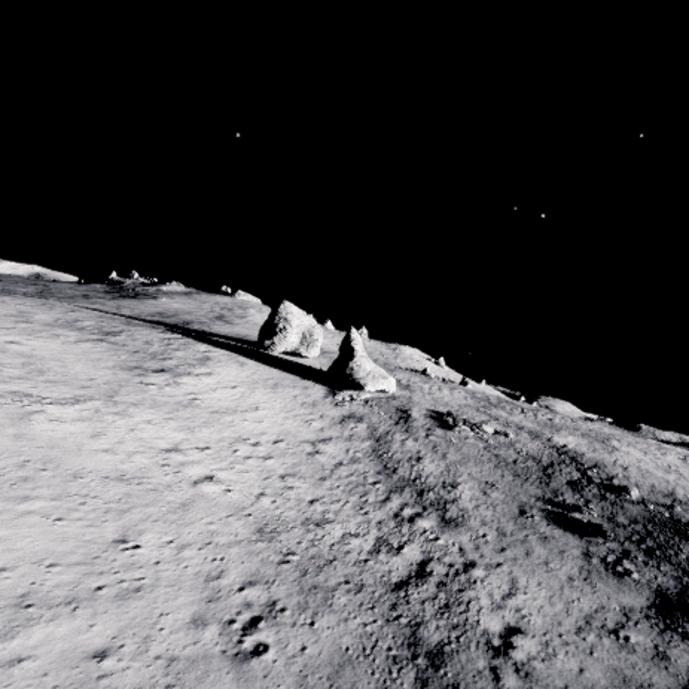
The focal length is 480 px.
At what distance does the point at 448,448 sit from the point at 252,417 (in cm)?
1592

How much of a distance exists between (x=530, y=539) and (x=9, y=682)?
989 inches

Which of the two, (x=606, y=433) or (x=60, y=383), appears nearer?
(x=60, y=383)

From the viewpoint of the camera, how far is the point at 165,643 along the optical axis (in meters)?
12.1

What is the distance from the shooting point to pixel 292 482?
26.5m

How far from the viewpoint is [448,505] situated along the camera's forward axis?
2905 centimetres

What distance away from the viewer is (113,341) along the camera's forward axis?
40.2m

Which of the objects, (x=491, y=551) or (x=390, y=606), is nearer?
(x=390, y=606)

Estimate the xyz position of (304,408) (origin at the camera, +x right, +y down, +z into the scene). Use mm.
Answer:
(-3389, 5549, 39042)

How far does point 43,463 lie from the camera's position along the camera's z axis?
62.3 ft

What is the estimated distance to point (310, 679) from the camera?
12514mm

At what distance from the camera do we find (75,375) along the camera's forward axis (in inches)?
1163

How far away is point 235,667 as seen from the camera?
1213 centimetres

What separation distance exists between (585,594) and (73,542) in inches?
868

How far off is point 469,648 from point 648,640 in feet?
28.0

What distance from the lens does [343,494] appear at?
2702 cm

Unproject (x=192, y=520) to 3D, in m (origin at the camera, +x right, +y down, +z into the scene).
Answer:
(-6.46, 7.56, 19.41)

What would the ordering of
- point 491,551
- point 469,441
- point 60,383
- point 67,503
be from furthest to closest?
point 469,441
point 60,383
point 491,551
point 67,503

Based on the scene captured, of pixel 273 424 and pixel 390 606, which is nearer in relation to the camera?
pixel 390 606

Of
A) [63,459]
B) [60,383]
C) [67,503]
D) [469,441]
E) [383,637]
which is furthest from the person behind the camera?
[469,441]

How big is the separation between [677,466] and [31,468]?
55.2 meters

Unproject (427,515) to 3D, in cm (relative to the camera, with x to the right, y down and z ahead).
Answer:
(477, 1004, 2703)

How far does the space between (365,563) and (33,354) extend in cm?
2507
